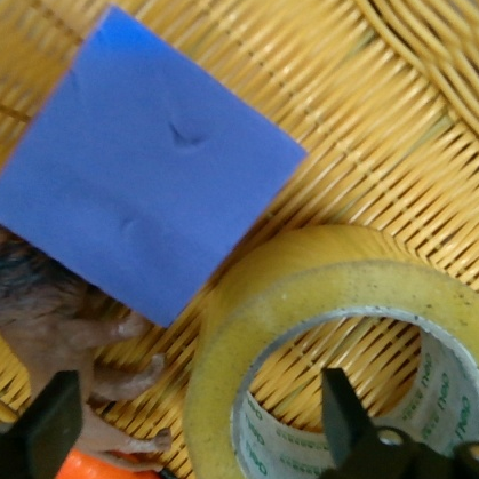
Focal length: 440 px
**Dragging both straight at the camera, does the brown animal toy reach it after the purple block located at x=143, y=164?**
Yes

**If you subtract the horizontal image position of the tape from that of the purple block located at x=143, y=164, measured from the left edge, is the result positive?**
No

**From the camera's view, which side of the brown animal toy should you push, right or left, to slide it away from the tape?**
Right

**After a horizontal flip of the picture, which one should I tell a viewer is the rightmost, the purple block located at x=143, y=164 or the brown animal toy?**
The brown animal toy

**Rotating the image by a full turn, which half holds the yellow wicker tray located at x=458, y=80, right or left?**
Right

